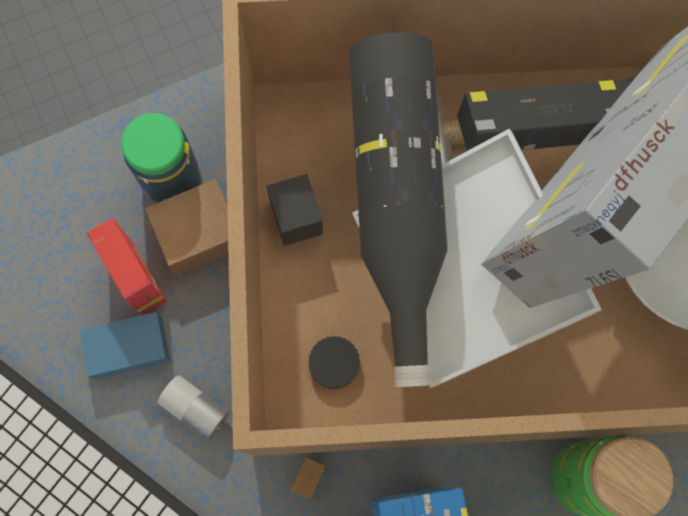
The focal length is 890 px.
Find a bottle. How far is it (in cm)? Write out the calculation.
Pixel: (400, 186)
Endpoints: (390, 32), (412, 385)
Size in pixels = sqrt((412 - 390)**2 + (385 - 32)**2) = 354 px
Actual size ~ 30.1 cm
Depth = focal length * actual size / size in pixels = 890 * 30.1 / 354 = 75.7 cm
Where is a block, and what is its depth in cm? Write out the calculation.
Pixel: (125, 346)
Endpoints: (84, 355), (165, 336)
Size in pixels = sqrt((165 - 84)**2 + (355 - 336)**2) = 83 px
Actual size ~ 7.9 cm
Depth = focal length * actual size / size in pixels = 890 * 7.9 / 83 = 84.7 cm
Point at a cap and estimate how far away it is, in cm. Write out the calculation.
Pixel: (334, 362)
Endpoints: (310, 354), (358, 370)
Size in pixels = sqrt((358 - 310)**2 + (370 - 354)**2) = 51 px
Actual size ~ 4.9 cm
Depth = focal length * actual size / size in pixels = 890 * 4.9 / 51 = 85.5 cm
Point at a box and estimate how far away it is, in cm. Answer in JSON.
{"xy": [126, 267], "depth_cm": 81.6}
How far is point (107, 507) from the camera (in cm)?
82.9
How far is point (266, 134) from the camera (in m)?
0.936
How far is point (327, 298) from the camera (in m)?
0.893
